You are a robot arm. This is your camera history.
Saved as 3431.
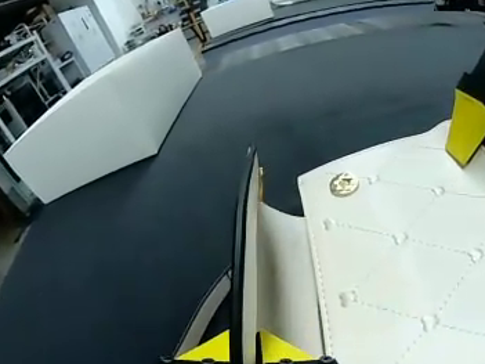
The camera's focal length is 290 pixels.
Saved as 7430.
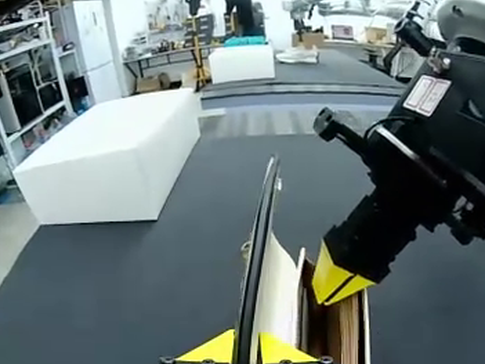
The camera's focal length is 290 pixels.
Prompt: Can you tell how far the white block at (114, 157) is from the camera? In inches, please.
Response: 17.9 inches

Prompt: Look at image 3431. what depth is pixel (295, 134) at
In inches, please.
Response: 13.7 inches

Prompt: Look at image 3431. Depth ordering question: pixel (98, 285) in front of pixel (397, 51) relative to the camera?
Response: yes

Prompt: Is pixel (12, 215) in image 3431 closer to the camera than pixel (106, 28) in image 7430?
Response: yes

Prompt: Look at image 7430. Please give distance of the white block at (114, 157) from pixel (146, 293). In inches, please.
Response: 8.9 inches

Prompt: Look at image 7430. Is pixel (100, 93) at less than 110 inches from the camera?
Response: no

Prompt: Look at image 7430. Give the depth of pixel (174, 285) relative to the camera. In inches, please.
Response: 15.0 inches

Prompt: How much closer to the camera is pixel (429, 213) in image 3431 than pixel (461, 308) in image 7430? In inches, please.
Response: 5.6 inches

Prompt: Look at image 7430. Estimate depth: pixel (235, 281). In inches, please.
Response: 14.9 inches

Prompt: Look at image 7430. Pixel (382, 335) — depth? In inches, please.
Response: 11.1 inches

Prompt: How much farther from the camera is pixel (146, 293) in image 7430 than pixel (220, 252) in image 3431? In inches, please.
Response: 5.2 inches

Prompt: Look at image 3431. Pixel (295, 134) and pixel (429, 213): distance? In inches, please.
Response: 8.7 inches

